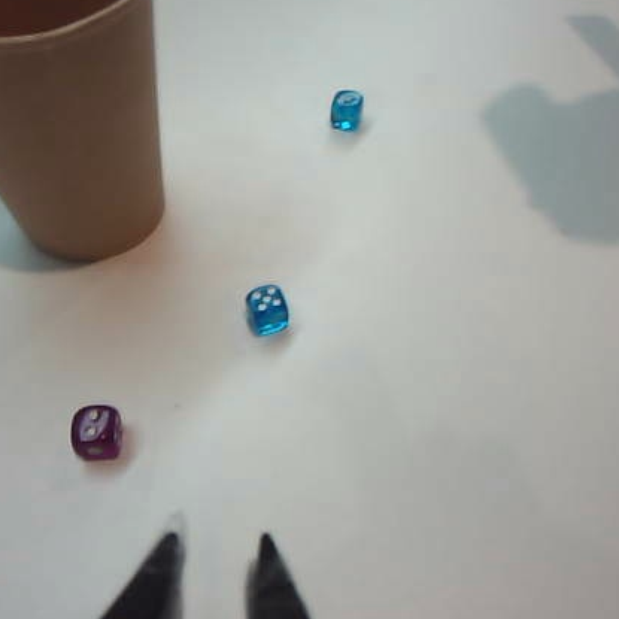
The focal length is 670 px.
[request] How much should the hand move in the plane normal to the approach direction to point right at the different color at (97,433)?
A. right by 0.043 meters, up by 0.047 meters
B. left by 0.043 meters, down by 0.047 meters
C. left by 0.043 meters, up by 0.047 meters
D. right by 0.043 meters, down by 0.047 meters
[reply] B
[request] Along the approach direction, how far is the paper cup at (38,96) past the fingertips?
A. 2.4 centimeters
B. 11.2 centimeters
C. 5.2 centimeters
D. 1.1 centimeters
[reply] B
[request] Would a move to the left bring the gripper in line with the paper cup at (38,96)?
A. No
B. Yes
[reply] B
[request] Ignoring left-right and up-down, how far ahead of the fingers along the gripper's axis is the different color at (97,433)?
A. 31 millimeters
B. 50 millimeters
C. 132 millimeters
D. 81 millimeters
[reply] D
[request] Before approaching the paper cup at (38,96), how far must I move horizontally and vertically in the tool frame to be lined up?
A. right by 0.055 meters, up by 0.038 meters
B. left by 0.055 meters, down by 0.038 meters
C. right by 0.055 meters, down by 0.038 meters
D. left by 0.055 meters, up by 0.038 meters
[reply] D
